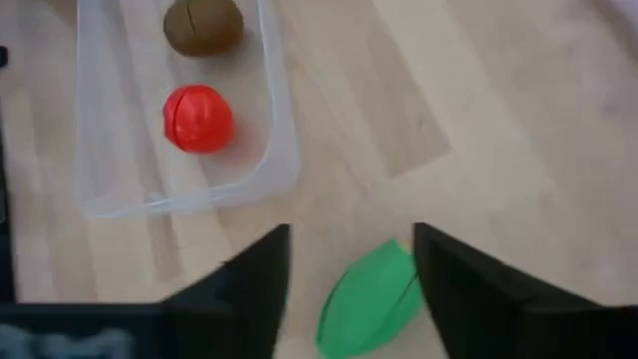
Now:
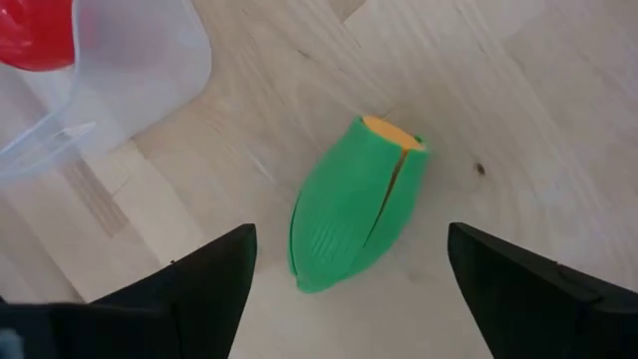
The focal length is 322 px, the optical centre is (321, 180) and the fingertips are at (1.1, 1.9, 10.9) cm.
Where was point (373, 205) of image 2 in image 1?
[392, 296]
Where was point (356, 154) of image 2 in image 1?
[388, 260]
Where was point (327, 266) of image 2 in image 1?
[349, 337]
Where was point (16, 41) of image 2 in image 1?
[189, 132]
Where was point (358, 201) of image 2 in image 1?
[384, 291]
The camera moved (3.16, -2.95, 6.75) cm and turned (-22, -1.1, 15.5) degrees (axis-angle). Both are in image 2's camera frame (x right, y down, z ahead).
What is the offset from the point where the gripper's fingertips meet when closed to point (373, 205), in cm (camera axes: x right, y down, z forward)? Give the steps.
In image 1: (392, 296)
Lens distortion: small
Corrected for the turn = (392, 296) rotated by (22, 1.1, -15.5) degrees = (406, 147)
Shift in y = 147 - 205 = -58 px
Pixels from centre = 147 - 180 = -33 px
Depth = (focal length * move down - pixels from centre * move ahead) / shift = (322 * (-2.95) - (-33) * 6.75) / (-58) = (-949.9 - (-222.75)) / (-58) = -727.15 / (-58) = 12.5 cm
Right of the camera = (x - centre x) * depth / focal length = (373 - 321) * 12.5 / 322 = 2.0 cm
Down from the camera = (y - centre y) * depth / focal length = (205 - 180) * 12.5 / 322 = 1.0 cm
Offset = (right, down, depth) - fingertips = (2.0, 1.0, 12.5) - (1.1, 1.9, 10.9) = (0.9, -0.9, 1.6) cm
Between the fingers? no
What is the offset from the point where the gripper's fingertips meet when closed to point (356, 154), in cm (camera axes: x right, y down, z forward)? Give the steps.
In image 1: (388, 260)
Lens distortion: small
Corrected for the turn = (388, 260) rotated by (22, 1.1, -15.5) degrees = (396, 114)
Shift in x = 396 - 356 = 40 px
Pixels from centre = 396 - 321 = 75 px
Depth = (focal length * move right - pixels from centre * move ahead) / shift = (322 * 3.16 - 75 * 6.75) / 40 = (1017.52 - 506.25) / 40 = 511.27 / 40 = 12.8 cm
Right of the camera = (x - centre x) * depth / focal length = (356 - 321) * 12.8 / 322 = 1.4 cm
Down from the camera = (y - centre y) * depth / focal length = (154 - 180) * 12.8 / 322 = -1.0 cm
Offset = (right, down, depth) - fingertips = (1.4, -1.0, 12.8) - (1.1, 1.9, 10.9) = (0.3, -2.9, 1.9) cm
Between the fingers? no
